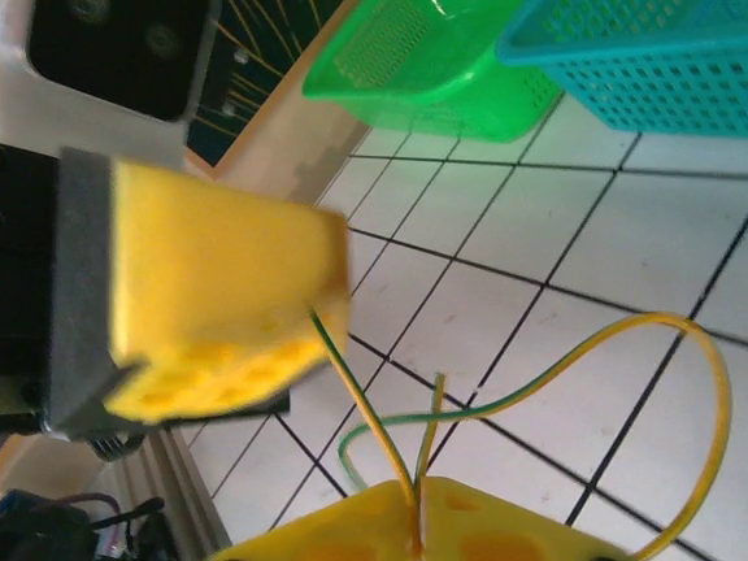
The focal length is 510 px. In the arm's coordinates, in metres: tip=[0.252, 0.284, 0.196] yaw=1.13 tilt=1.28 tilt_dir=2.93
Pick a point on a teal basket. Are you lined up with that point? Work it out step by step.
Teal basket: pixel (723, 68)
Spot straight below the gripper: below the image
Gap right in the image: about 0.116 m
Gap up in the image: about 0.221 m
Image right, in the arm's axes = (cos(yaw), sin(yaw)) = (cos(1.13), sin(1.13)) = (0.427, 0.904)
Image up, in the arm's axes = (-sin(yaw), cos(yaw)) = (-0.904, 0.427)
Move = gap right * image right + gap up * image up = 0.116 * (0.427, 0.904) + 0.221 * (-0.904, 0.427) = (-0.150, 0.199) m
Target = tip + move = (0.252, 0.284) + (-0.150, 0.199) = (0.102, 0.483) m
Length of the move = sqrt((-0.150)^2 + 0.199^2) = 0.249 m
Lined up (within 0.02 m)? 0.249 >= 0.02, so no
